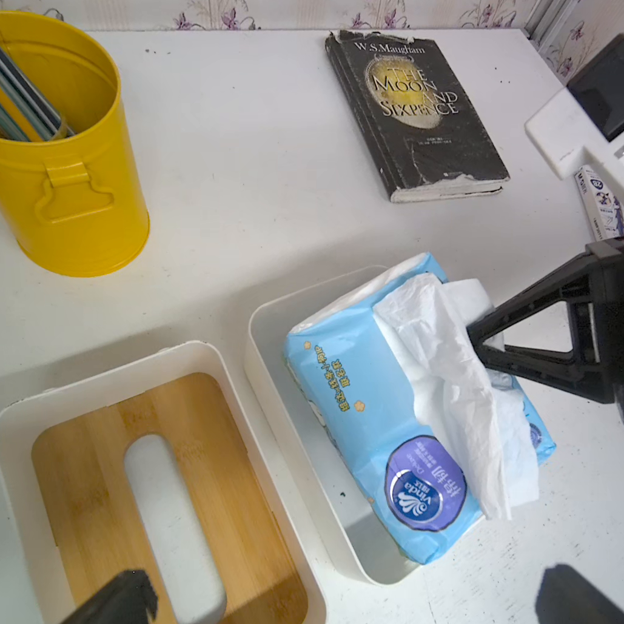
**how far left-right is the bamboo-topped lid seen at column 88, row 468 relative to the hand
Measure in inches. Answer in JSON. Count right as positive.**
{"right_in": -6.3}

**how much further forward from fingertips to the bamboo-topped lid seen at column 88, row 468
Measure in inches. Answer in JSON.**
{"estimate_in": 5.2}

